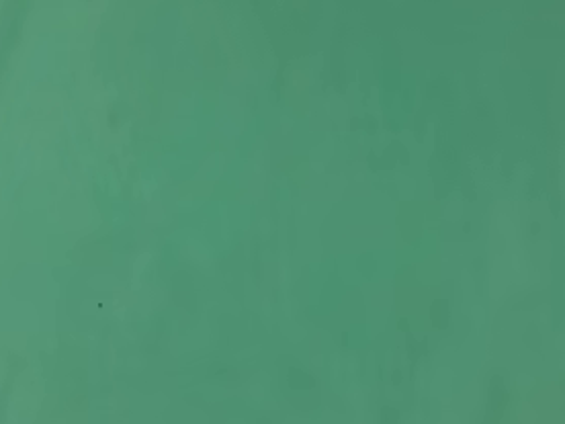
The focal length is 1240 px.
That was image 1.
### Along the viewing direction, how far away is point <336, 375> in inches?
Point <336, 375> sits about 16.8 in away.

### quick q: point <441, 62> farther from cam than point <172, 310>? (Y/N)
Y

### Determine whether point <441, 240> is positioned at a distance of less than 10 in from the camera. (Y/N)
N

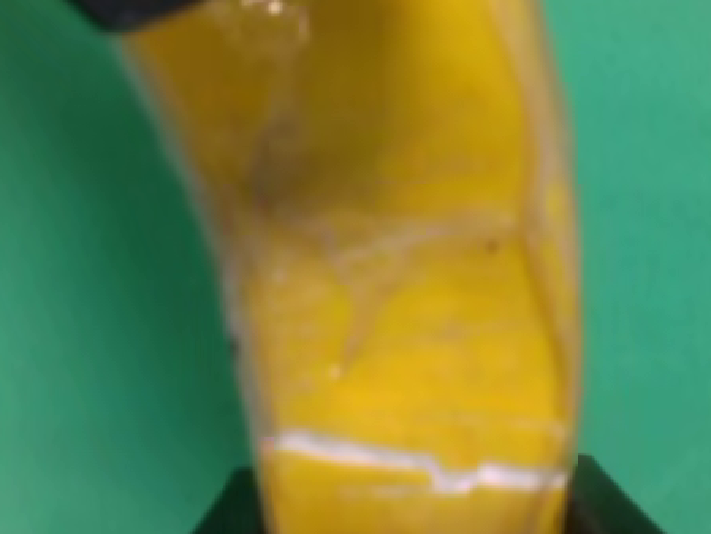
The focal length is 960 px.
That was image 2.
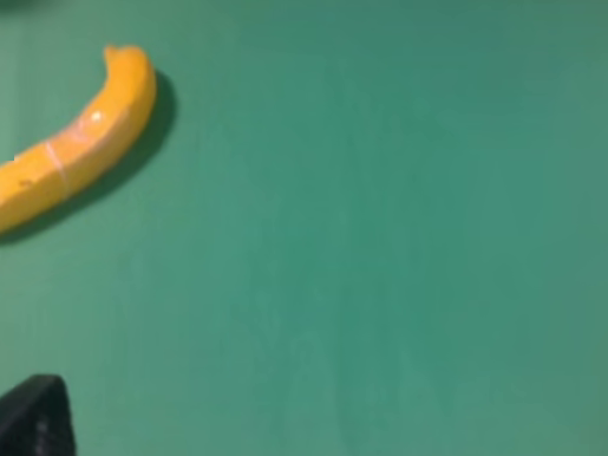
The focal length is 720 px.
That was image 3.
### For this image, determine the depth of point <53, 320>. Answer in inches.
Estimated at 16.8 in.

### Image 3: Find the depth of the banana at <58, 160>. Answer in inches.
I'd estimate 18.4 in.

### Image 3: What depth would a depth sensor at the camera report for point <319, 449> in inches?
The camera is 15.1 in from point <319, 449>.

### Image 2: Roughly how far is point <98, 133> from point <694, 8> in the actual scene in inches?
Roughly 7.1 in.

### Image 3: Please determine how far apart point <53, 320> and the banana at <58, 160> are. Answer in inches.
About 4.2 in, straight-line.

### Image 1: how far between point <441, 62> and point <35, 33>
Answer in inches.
Roughly 6.8 in in a straight line.

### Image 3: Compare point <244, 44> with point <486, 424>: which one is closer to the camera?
Looks like point <486, 424>.

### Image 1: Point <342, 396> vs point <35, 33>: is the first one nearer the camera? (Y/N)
Y

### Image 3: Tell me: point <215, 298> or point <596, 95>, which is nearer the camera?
It looks like point <215, 298> is nearer.

